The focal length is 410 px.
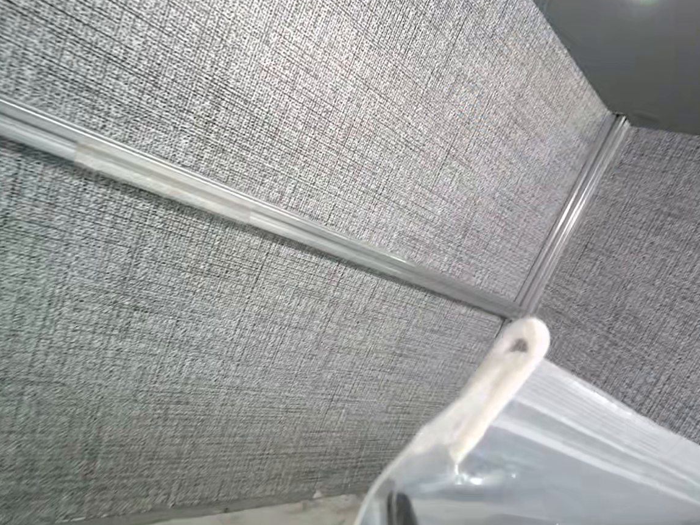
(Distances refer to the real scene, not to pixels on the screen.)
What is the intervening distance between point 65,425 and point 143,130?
0.370 meters

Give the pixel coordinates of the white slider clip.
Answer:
[503, 380]

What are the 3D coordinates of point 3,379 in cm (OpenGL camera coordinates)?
(-39.9, -12.8, -50.0)

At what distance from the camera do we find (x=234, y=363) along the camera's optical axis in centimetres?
64.3

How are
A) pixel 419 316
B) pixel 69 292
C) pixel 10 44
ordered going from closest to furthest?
pixel 10 44
pixel 69 292
pixel 419 316

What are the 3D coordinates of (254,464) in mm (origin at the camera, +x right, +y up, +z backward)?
(-165, -337, -723)

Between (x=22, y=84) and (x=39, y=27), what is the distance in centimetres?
5.1

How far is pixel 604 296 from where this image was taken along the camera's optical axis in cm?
81.5

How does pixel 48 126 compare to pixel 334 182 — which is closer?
pixel 48 126

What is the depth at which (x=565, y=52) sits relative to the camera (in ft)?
2.446

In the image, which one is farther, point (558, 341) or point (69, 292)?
point (558, 341)

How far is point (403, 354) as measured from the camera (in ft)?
2.707

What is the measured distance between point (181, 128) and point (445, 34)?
1.297 ft

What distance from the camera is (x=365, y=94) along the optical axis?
1.920ft

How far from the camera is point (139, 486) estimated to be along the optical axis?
625 millimetres

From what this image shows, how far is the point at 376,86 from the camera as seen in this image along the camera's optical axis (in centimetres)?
59.0

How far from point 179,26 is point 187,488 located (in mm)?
621

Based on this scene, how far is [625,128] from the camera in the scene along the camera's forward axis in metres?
0.854
